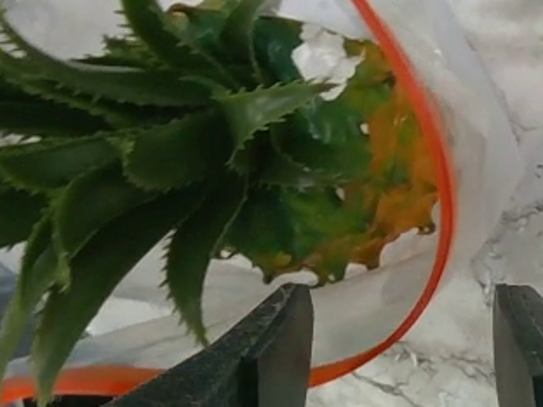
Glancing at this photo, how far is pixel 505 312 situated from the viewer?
0.406ft

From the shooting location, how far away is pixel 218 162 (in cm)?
16.8

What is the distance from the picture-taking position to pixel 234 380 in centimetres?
9.8

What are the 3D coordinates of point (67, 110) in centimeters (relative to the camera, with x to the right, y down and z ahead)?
(-3.8, -1.8, 15.6)

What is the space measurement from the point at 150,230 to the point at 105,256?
0.035 feet

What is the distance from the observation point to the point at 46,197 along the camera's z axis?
0.149 meters

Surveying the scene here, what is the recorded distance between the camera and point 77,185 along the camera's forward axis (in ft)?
0.479

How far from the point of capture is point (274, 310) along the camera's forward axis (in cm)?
12.8

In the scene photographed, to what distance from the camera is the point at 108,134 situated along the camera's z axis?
0.506 feet

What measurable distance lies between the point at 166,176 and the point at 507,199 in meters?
0.225

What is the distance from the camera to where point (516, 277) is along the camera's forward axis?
33.1 cm

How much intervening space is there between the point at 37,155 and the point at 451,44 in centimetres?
26.5

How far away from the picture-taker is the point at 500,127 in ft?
1.124

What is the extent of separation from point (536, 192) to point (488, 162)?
0.028 m

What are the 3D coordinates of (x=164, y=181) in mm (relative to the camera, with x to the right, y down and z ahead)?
(-19, -4, 152)

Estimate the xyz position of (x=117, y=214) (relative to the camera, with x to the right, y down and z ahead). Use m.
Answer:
(-0.029, 0.002, 0.156)
